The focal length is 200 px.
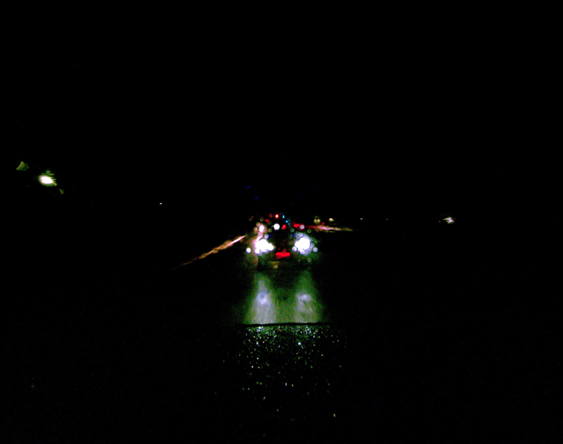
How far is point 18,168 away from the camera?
1046 inches

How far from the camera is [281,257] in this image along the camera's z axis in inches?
265

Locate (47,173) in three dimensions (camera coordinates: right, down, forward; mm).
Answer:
(-51150, -11063, 42988)

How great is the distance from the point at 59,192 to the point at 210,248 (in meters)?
53.0

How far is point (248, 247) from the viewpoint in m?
14.1

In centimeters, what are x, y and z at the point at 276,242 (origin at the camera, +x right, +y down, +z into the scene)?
(-22, 66, 708)

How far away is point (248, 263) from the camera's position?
833cm

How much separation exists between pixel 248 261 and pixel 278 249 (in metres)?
2.69

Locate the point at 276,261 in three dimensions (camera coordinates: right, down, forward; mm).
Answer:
(-216, 1265, 6776)

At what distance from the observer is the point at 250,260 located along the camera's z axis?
29.7ft

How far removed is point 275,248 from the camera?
6.81 m

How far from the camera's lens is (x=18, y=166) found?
2624 cm

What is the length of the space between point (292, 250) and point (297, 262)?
1.05m

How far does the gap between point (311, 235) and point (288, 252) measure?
17.8 metres

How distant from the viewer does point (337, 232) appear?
90.3 ft

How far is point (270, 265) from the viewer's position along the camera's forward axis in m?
6.99
